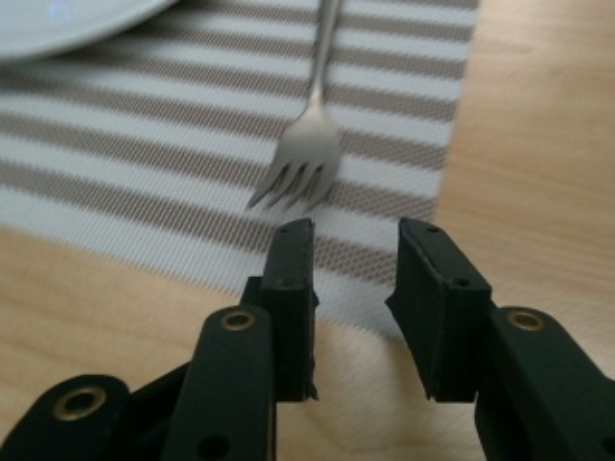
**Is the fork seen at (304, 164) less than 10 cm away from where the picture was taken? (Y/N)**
N.

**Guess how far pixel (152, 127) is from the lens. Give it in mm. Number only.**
169

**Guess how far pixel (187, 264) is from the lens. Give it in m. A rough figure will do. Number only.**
0.14

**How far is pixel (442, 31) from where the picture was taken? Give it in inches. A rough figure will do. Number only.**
7

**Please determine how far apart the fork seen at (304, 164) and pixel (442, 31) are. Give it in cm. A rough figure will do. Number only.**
9

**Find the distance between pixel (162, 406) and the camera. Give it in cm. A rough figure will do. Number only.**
7

